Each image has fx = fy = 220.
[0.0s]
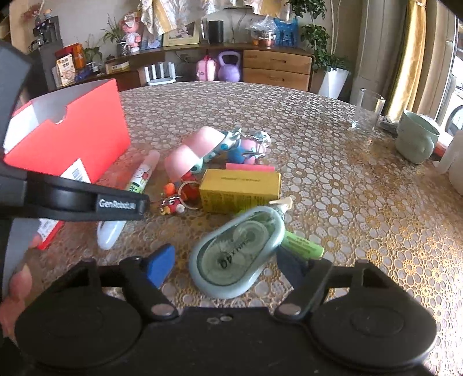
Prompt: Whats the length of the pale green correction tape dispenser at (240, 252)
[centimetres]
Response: 6.6

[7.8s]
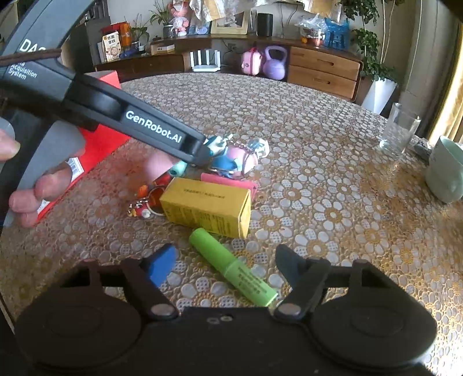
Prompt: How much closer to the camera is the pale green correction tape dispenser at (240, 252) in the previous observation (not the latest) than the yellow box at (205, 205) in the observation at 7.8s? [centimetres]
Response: 3.1

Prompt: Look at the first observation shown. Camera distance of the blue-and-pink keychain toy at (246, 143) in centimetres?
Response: 23.4

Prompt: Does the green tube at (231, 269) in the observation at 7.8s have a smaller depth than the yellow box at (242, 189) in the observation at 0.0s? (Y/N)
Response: Y.

